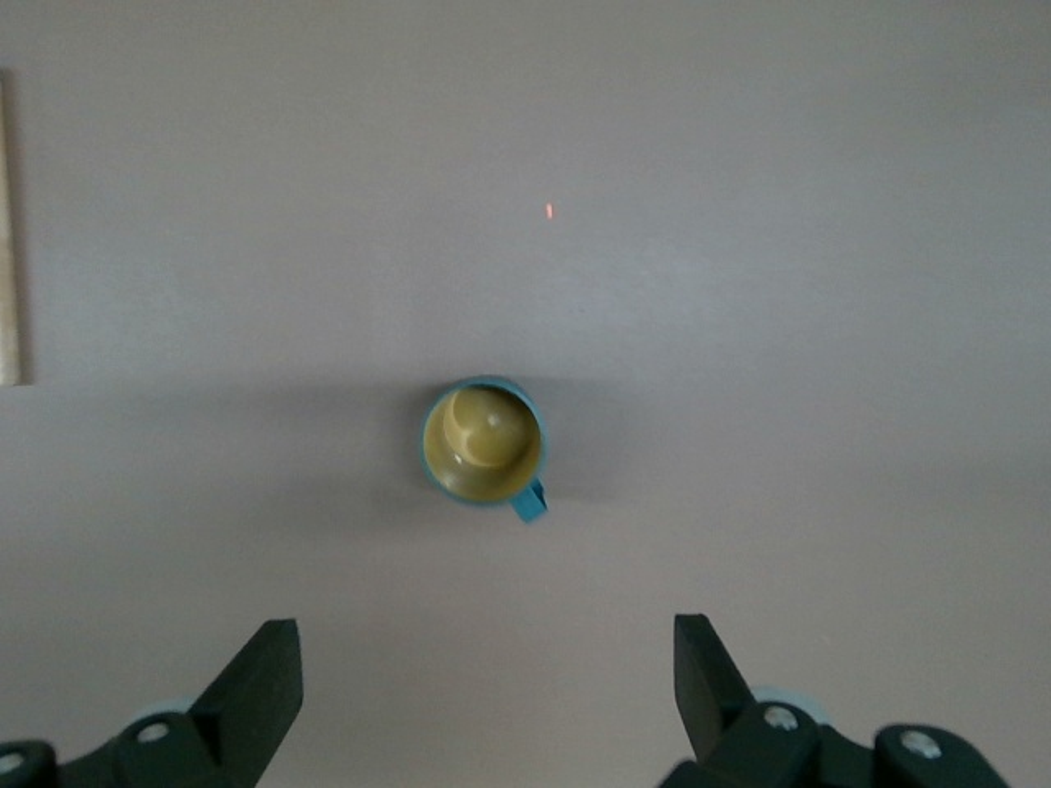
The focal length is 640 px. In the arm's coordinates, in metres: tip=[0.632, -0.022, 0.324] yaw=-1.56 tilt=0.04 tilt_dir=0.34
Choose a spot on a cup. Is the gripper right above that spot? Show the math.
Cup: at (483, 435)
Spot straight below the gripper: (516, 437)
Error right in the picture: about -0.026 m
Error up in the picture: about 0.001 m
Picture right, in the arm's axes = (cos(yaw), sin(yaw)) = (cos(-1.56), sin(-1.56)) = (0.011, -1.000)
Picture up, in the arm's axes = (-sin(yaw), cos(yaw)) = (1.000, 0.011)
Move = error right * picture right + error up * picture up = -0.026 * (0.011, -1.000) + 0.001 * (1.000, 0.011) = (0.001, 0.026) m
Target = tip + move = (0.632, -0.022) + (0.001, 0.026) = (0.633, 0.004) m
Distance to move = sqrt(0.001^2 + 0.026^2) = 0.026 m
Lined up (within 0.02 m)? 0.026 >= 0.02, so no
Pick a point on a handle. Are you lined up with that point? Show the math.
Handle: at (531, 504)
Spot straight below the gripper: (516, 437)
Error right in the picture: about 0.010 m
Error up in the picture: about -0.050 m
Picture right, in the arm's axes = (cos(yaw), sin(yaw)) = (cos(-1.56), sin(-1.56)) = (0.011, -1.000)
Picture up, in the arm's axes = (-sin(yaw), cos(yaw)) = (1.000, 0.011)
Move = error right * picture right + error up * picture up = 0.010 * (0.011, -1.000) + (-0.050) * (1.000, 0.011) = (-0.050, -0.011) m
Target = tip + move = (0.632, -0.022) + (-0.050, -0.011) = (0.582, -0.033) m
Distance to move = sqrt((-0.050)^2 + (-0.011)^2) = 0.051 m
Lined up (within 0.02 m)? 0.051 >= 0.02, so no
